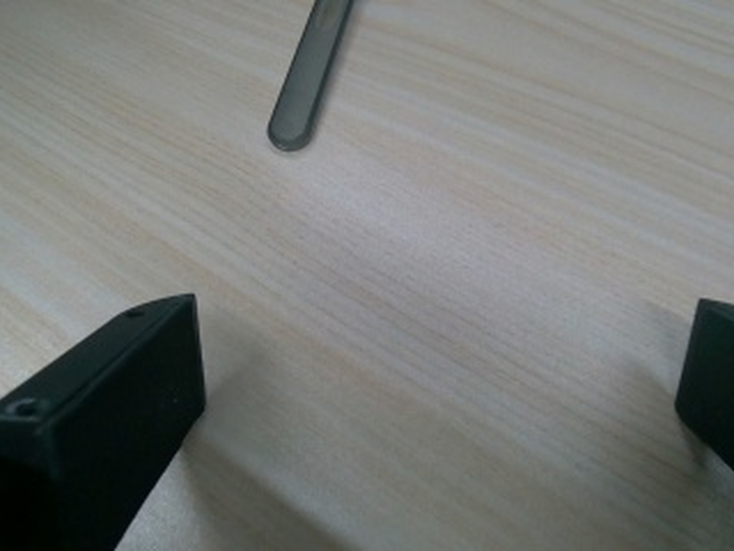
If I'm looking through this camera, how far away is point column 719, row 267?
11.0 centimeters.
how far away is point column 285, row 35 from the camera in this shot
14.9 centimeters.
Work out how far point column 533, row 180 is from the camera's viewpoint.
12.2 centimeters.
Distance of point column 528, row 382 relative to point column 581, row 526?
2.7 centimeters.
